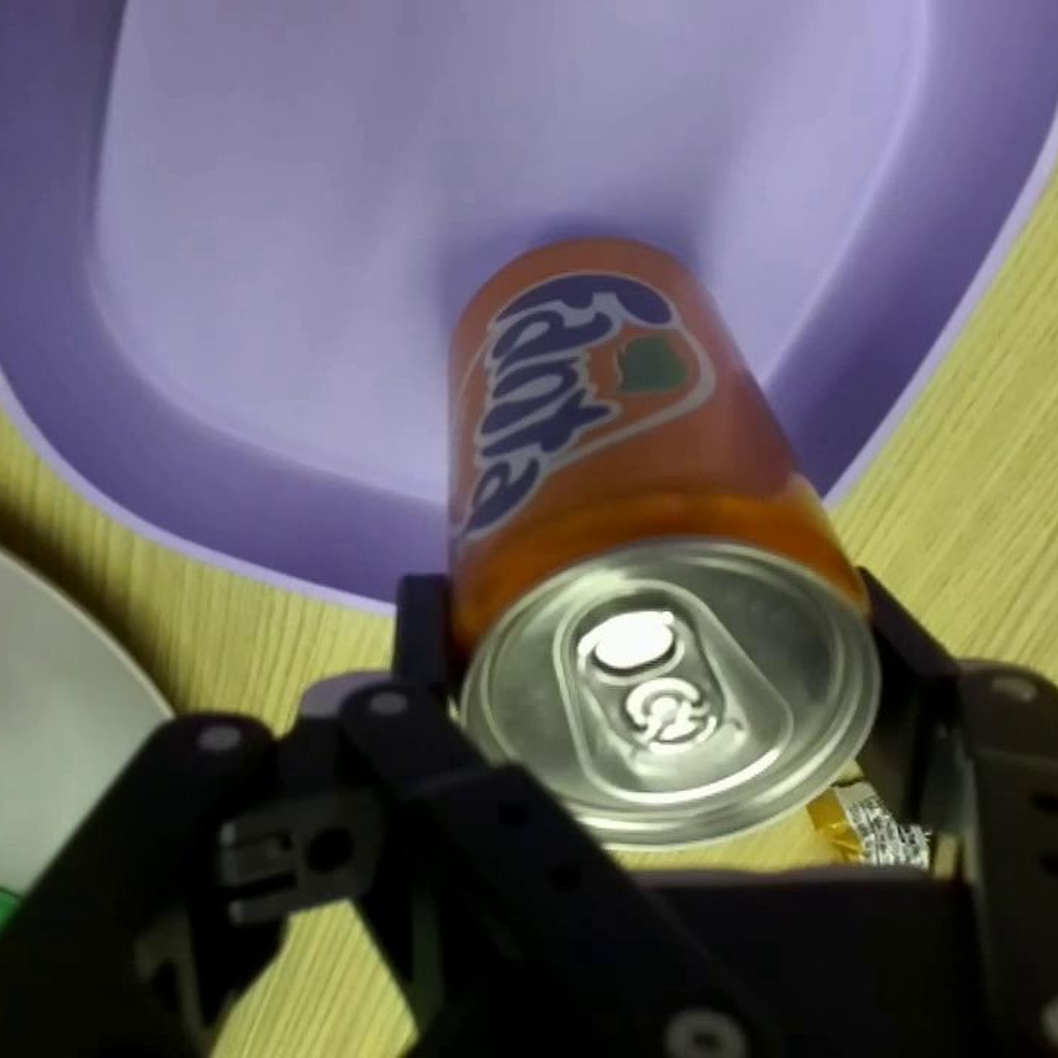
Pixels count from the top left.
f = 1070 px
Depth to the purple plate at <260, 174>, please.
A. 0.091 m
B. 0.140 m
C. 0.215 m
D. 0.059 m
C
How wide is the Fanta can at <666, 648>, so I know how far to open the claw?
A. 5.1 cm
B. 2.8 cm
A
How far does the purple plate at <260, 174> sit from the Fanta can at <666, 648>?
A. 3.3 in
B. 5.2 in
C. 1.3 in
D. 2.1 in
B
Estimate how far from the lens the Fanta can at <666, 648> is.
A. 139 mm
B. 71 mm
A
